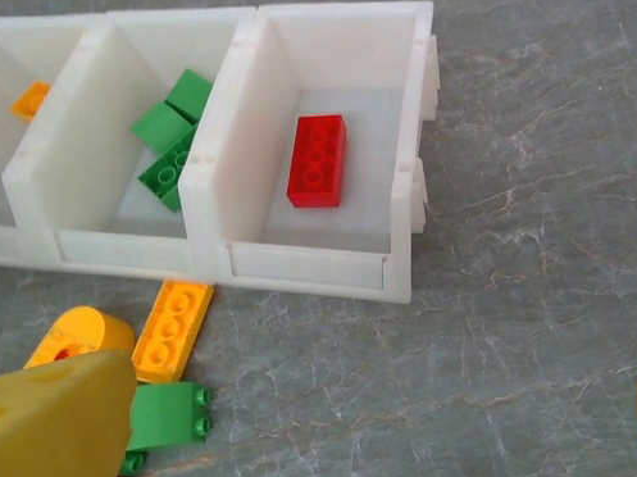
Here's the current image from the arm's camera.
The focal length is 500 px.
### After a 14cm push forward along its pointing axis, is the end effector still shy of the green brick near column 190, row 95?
Yep.

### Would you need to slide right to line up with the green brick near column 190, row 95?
Nope.

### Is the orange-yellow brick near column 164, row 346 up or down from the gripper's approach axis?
Down.

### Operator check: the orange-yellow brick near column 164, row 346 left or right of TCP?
Left.

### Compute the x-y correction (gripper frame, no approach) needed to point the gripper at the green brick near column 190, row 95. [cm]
15.1cm left; 3.1cm down.

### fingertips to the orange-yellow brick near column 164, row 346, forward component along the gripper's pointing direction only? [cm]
16.2cm.

